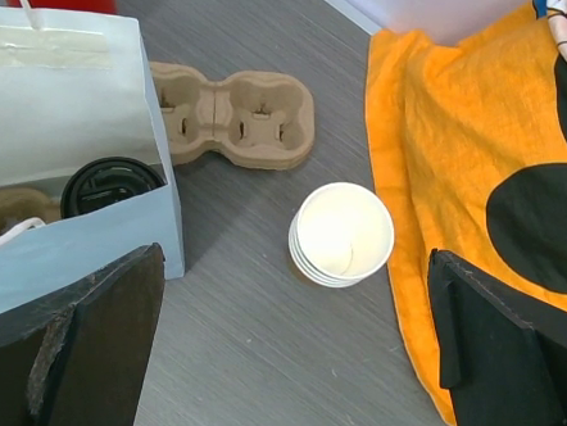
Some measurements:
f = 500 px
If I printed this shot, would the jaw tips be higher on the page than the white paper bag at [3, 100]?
no
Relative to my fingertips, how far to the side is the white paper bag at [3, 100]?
left: 22.0 cm
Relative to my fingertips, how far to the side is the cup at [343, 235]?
right: 3.7 cm
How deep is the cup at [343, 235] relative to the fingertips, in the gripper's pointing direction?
17.6 cm
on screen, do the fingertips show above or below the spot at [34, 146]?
below
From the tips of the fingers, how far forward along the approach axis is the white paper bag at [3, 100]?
20.9 cm
